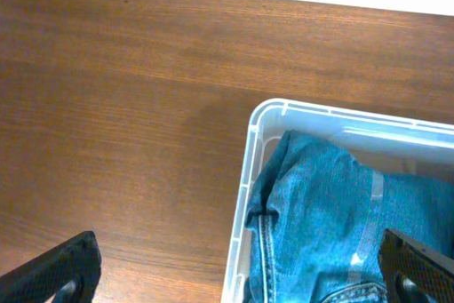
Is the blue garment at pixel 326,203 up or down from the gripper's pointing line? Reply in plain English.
It's down in the gripper's frame.
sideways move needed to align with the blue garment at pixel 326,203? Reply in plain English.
0.090 meters right.
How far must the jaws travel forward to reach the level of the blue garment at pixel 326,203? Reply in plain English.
Around 0.174 meters forward.
